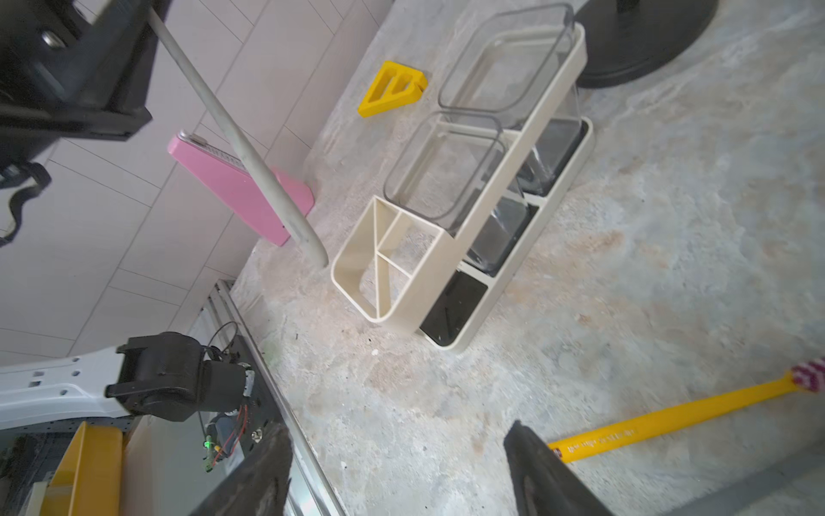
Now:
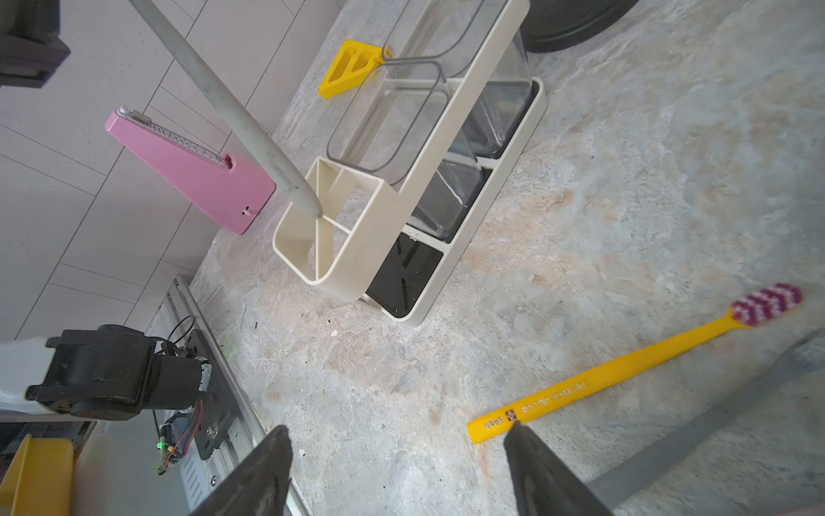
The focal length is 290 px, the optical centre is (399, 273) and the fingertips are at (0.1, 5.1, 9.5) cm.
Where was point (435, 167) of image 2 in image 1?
[489, 212]
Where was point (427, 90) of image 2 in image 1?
[484, 139]
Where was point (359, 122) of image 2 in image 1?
[412, 163]
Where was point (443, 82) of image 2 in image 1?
[499, 133]
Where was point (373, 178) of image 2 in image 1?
[433, 226]
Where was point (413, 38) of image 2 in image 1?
[467, 81]
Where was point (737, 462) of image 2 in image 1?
out of view
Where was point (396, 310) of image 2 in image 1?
[439, 338]
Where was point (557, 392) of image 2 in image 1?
[605, 436]
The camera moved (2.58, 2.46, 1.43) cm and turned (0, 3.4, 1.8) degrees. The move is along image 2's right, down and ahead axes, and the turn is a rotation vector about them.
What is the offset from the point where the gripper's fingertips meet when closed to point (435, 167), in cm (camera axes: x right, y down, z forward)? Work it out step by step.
In image 1: (489, 212)
Lens distortion: small
Corrected for the turn = (489, 212) rotated by (0, -3.4, -1.8) degrees = (469, 211)
Disparity in y = 211 - 167 = 44 px
Pixels from centre = 211 - 273 = -62 px
Depth = (focal length × move down - pixels from centre × move ahead) / disparity = (290 × 2.46 - (-62) × 1.43) / 44 = (713.4 - (-88.66)) / 44 = 802.06 / 44 = 18.2 cm
Right of the camera ≈ 2.3 cm
Down from the camera ≈ -6.2 cm
Offset = (right, down, depth) - fingertips = (2.3, -6.2, 18.2) - (0.1, 5.1, 9.5) = (2.2, -11.3, 8.7) cm
Would the fingertips close on that exact spot? no
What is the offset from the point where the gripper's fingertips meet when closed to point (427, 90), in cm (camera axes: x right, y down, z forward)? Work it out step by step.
In image 1: (484, 139)
Lens distortion: small
Corrected for the turn = (484, 139) rotated by (0, -3.4, -1.8) degrees = (461, 139)
Disparity in y = 139 - 90 = 49 px
Pixels from centre = 139 - 273 = -134 px
Depth = (focal length × move down - pixels from centre × move ahead) / disparity = (290 × 2.46 - (-134) × 1.43) / 49 = (713.4 - (-191.62)) / 49 = 905.02 / 49 = 18.5 cm
Right of the camera ≈ 1.8 cm
Down from the camera ≈ -10.9 cm
Offset = (right, down, depth) - fingertips = (1.8, -10.9, 18.5) - (0.1, 5.1, 9.5) = (1.7, -16.0, 9.0) cm
Would the fingertips close on that exact spot? no
